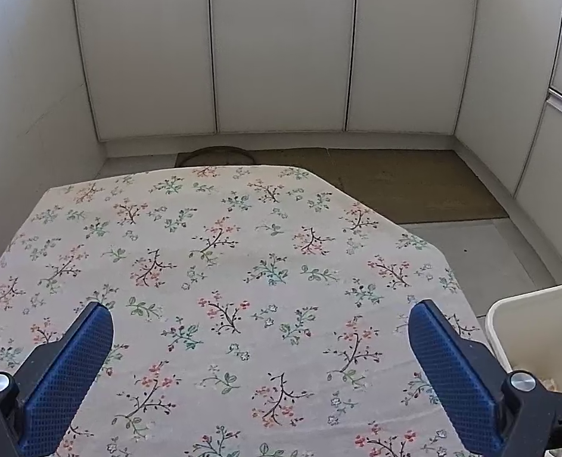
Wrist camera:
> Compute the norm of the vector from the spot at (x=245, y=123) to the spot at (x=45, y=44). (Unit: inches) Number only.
24.9
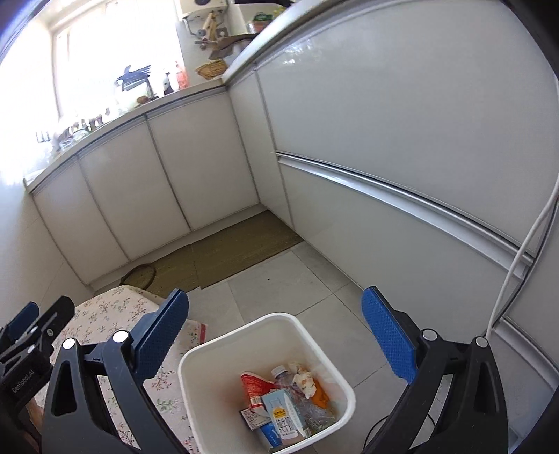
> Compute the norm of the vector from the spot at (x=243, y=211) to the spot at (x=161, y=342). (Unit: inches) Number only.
44.1
